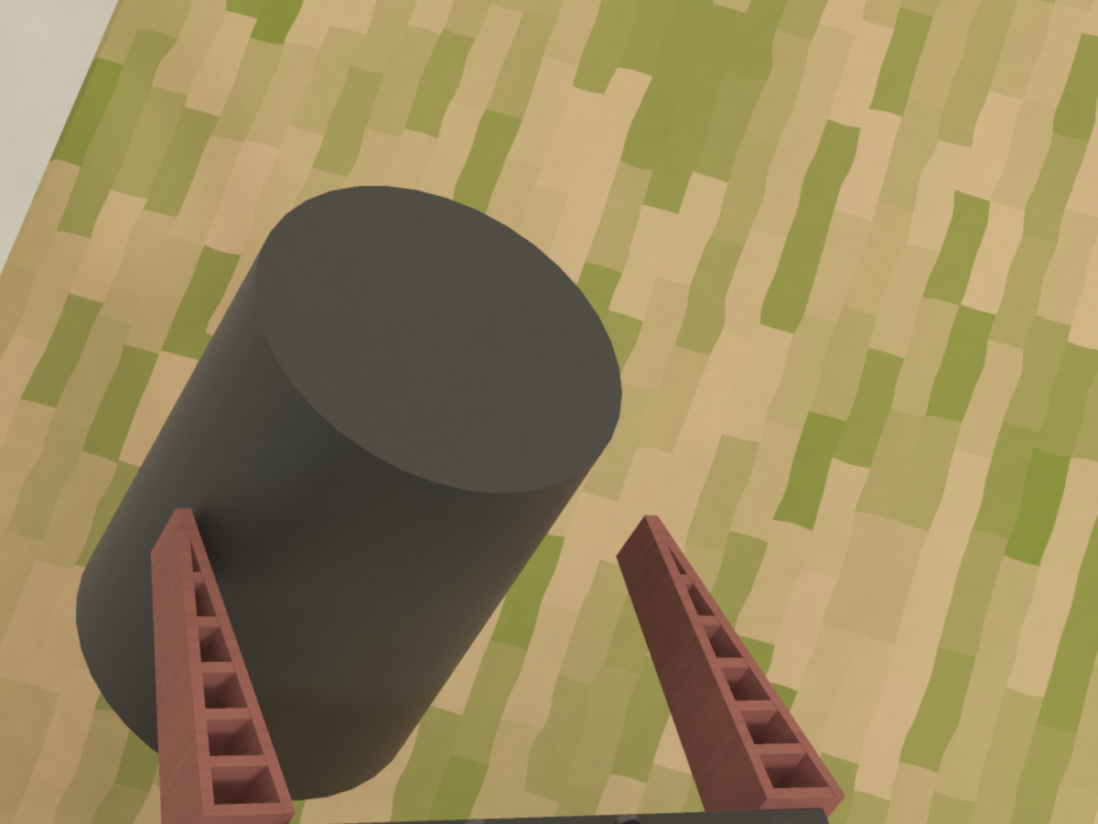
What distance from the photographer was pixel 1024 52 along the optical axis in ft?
3.138

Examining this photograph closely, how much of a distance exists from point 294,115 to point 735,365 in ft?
0.419

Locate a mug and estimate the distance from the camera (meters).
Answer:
(360, 470), 0.723 meters

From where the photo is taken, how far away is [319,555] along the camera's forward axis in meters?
0.740

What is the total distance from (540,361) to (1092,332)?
8.40 inches

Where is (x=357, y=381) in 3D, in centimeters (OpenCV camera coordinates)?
(-3.6, -0.6, 73.0)

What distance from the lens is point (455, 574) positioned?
0.745 metres

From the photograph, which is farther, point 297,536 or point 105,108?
point 105,108

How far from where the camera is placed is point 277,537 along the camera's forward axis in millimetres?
741

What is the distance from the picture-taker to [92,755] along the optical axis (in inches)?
34.62

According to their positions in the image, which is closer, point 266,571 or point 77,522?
point 266,571

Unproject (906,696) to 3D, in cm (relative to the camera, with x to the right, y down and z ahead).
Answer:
(8.2, 6.5, 88.3)

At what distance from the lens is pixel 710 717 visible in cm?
78.3

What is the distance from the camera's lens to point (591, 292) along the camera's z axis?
0.929m

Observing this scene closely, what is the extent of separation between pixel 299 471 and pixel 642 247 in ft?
0.727

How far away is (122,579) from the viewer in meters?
0.781

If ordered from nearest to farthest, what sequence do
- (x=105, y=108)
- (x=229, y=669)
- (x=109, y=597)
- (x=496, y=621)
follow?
(x=229, y=669), (x=109, y=597), (x=496, y=621), (x=105, y=108)

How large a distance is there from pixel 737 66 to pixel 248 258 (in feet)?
0.429
